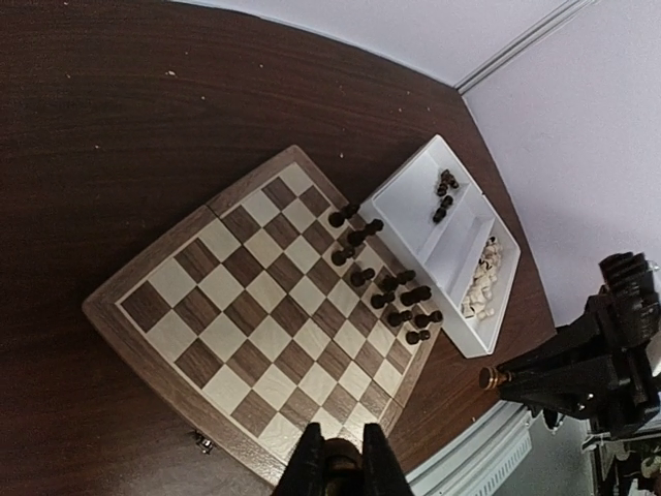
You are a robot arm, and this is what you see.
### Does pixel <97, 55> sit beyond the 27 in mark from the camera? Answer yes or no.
No

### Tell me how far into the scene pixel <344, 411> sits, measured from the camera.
12.1 in

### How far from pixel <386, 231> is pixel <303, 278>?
5.2 in

